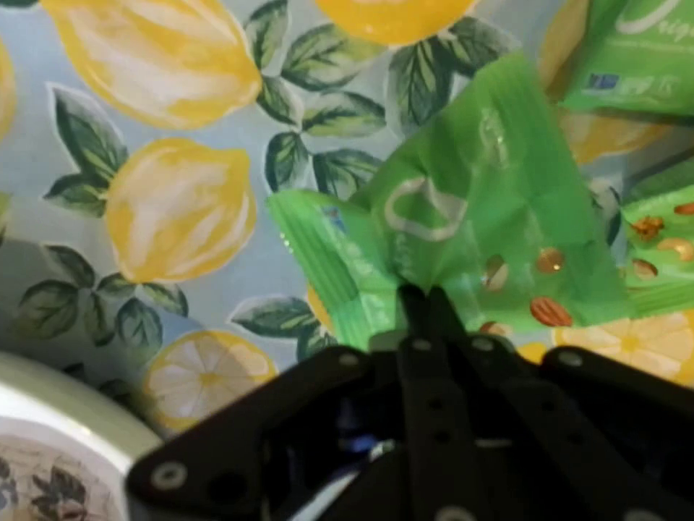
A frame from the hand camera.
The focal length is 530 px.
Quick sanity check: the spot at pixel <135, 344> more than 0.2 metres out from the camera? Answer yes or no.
yes

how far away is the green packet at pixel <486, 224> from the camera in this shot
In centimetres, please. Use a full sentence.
The camera is separated from the green packet at pixel <486, 224> by 16.3 centimetres.

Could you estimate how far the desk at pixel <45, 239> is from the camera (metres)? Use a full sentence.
In camera coordinates, the desk at pixel <45, 239> has a depth of 0.270 metres.

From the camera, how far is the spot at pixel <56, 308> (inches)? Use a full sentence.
The spot at pixel <56, 308> sits 11.4 inches from the camera.

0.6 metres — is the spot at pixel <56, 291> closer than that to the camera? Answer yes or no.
yes

